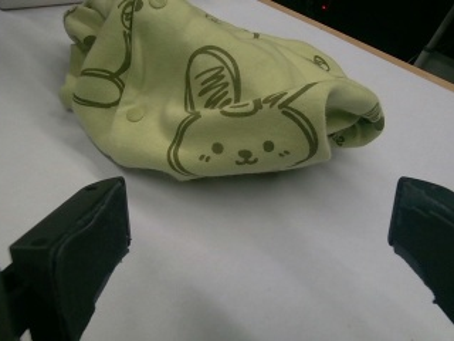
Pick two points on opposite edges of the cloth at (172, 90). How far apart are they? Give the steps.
Physical size ≈ 18.3 cm
Edges: (61, 90), (372, 90)
Apparent size = 372 - 61 = 311 px
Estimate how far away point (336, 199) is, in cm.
19.3
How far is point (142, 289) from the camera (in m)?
0.13
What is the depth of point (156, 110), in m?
0.17
